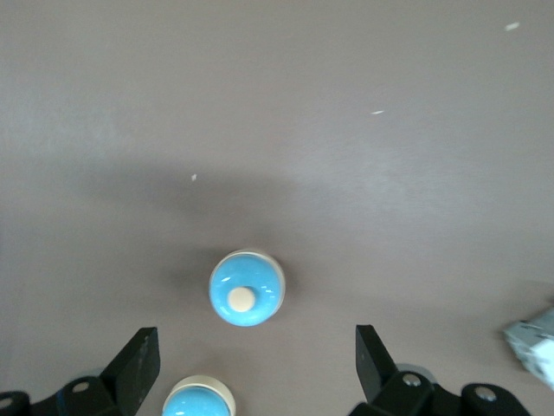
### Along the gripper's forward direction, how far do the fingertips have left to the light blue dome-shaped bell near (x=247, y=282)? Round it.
roughly 9 centimeters

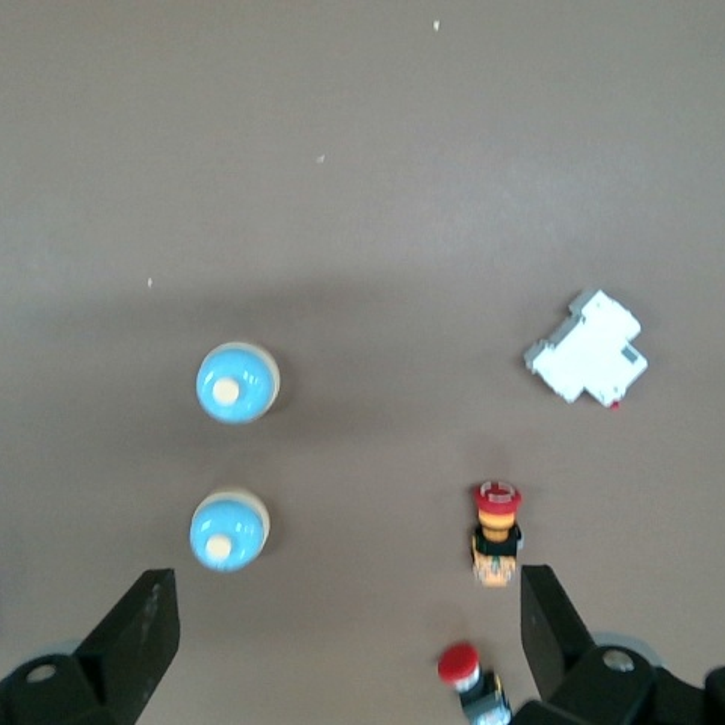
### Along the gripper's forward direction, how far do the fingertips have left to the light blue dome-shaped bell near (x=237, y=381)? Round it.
roughly 27 centimeters

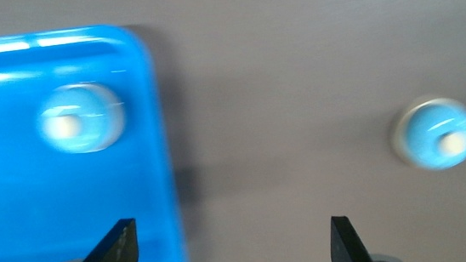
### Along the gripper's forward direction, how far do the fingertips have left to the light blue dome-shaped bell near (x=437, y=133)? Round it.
roughly 11 centimeters

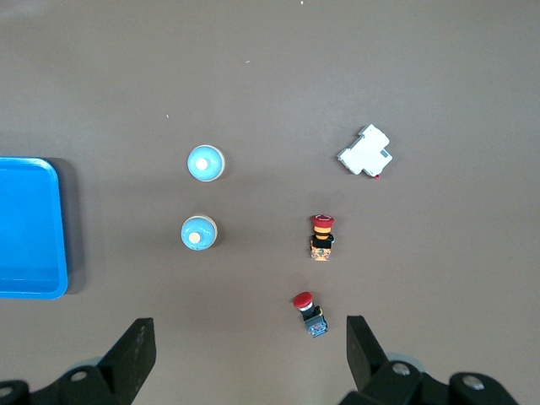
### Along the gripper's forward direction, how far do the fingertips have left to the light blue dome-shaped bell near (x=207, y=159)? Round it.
roughly 39 centimeters

